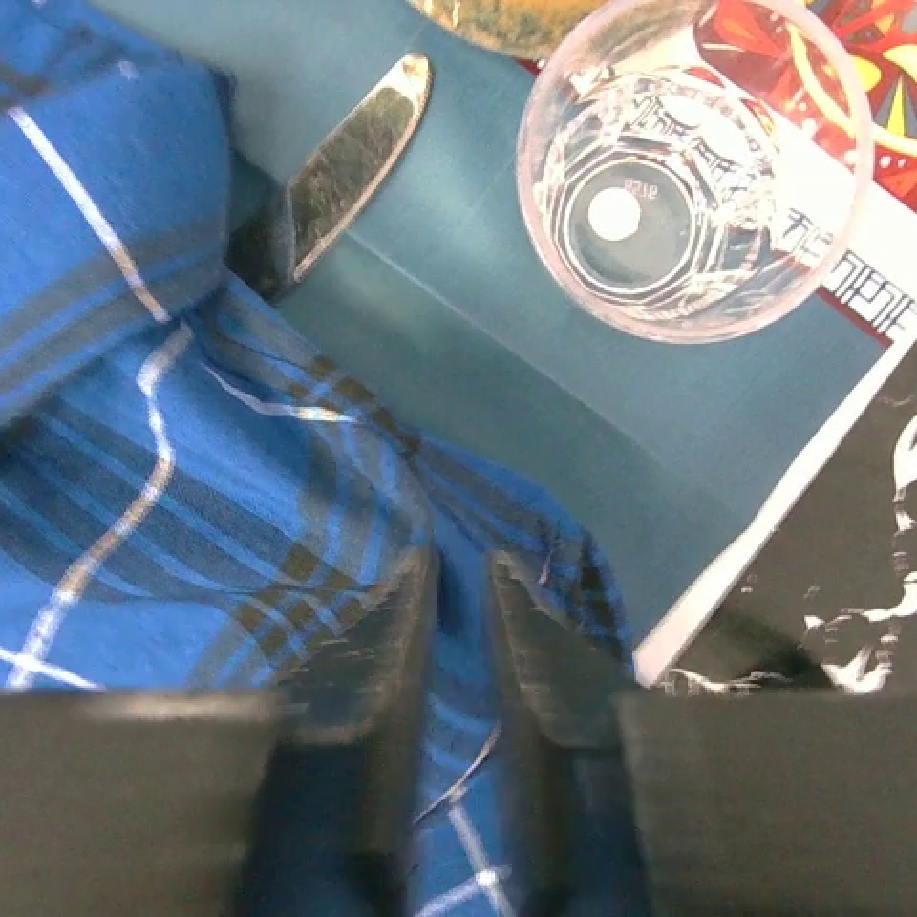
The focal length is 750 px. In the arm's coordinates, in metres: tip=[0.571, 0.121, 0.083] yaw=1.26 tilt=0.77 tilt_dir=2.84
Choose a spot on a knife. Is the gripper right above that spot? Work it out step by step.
Knife: at (348, 163)
Where the gripper would land: (459, 541)
Offset right in the image ≈ -0.030 m
Offset up in the image ≈ 0.096 m
Image right, in the arm's axes = (cos(yaw), sin(yaw)) = (cos(1.26), sin(1.26)) = (0.306, 0.952)
Image up, in the arm's axes = (-sin(yaw), cos(yaw)) = (-0.952, 0.306)
Move = offset right × image right + offset up × image up = -0.030 × (0.306, 0.952) + 0.096 × (-0.952, 0.306) = (-0.101, 0.001) m
Target = tip + move = (0.571, 0.121) + (-0.101, 0.001) = (0.470, 0.122) m
Length of the move = √((-0.101)² + 0.001²) = 0.101 m
Lined up (within 0.02 m)? 0.101 ≥ 0.02, so no
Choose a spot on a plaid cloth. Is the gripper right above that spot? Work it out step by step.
Plaid cloth: at (79, 421)
Where the gripper would land: (459, 541)
Offset right in the image ≈ -0.089 m
Offset up in the image ≈ 0.029 m
Image right, in the arm's axes = (cos(yaw), sin(yaw)) = (cos(1.26), sin(1.26)) = (0.306, 0.952)
Image up, in the arm's axes = (-sin(yaw), cos(yaw)) = (-0.952, 0.306)
Move = offset right × image right + offset up × image up = -0.089 × (0.306, 0.952) + 0.029 × (-0.952, 0.306) = (-0.055, -0.076) m
Target = tip + move = (0.571, 0.121) + (-0.055, -0.076) = (0.516, 0.045) m
Length of the move = √((-0.055)² + (-0.076)²) = 0.094 m
Lined up (within 0.02 m)? 0.094 ≥ 0.02, so no
